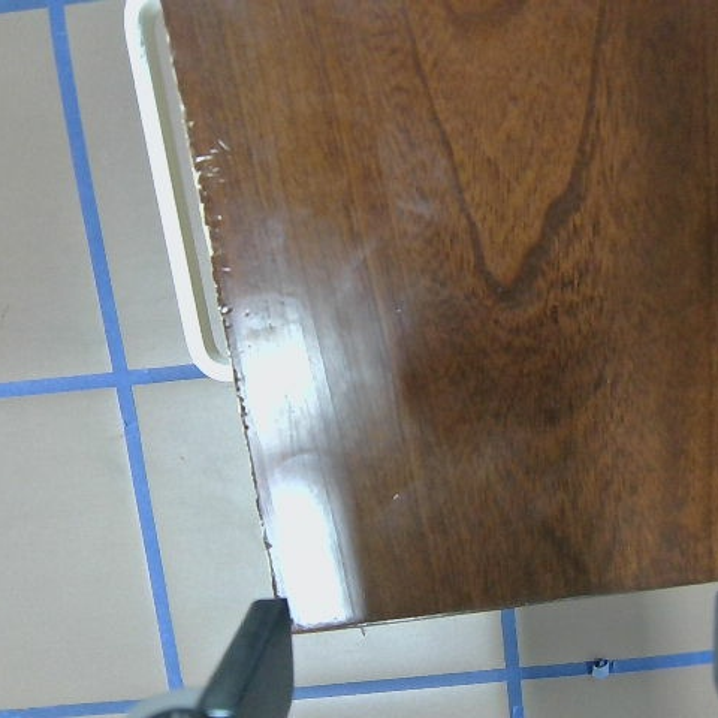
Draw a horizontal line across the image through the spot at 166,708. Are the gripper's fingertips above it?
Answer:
Yes.
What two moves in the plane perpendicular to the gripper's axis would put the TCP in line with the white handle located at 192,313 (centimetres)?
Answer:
It's 12.2 centimetres to the left and 6.2 centimetres up in the gripper's frame.
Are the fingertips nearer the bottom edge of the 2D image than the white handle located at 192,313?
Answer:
Yes.
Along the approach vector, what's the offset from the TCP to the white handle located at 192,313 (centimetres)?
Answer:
14.5 centimetres from the fingertips.
